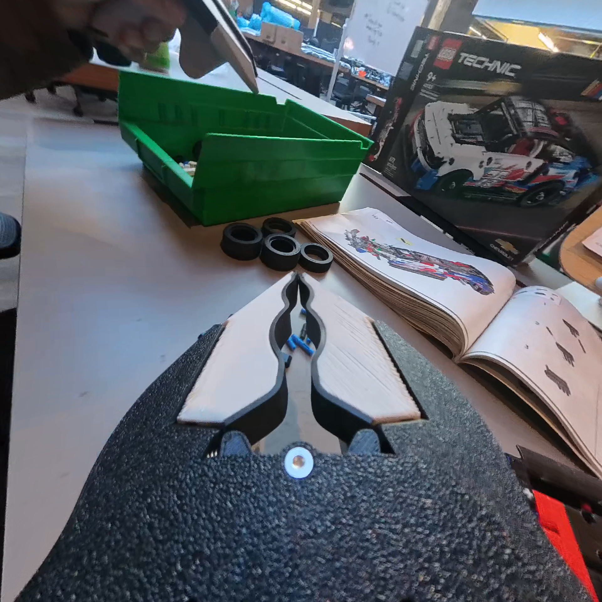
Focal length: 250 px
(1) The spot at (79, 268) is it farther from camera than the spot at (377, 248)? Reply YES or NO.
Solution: NO
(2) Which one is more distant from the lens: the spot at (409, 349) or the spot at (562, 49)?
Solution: the spot at (562, 49)
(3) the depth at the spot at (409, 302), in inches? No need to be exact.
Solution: 10 inches
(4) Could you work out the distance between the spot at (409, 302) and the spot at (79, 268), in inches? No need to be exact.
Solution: 12 inches
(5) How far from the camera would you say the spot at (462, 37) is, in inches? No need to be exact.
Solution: 18 inches
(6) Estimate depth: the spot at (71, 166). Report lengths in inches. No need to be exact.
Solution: 13 inches
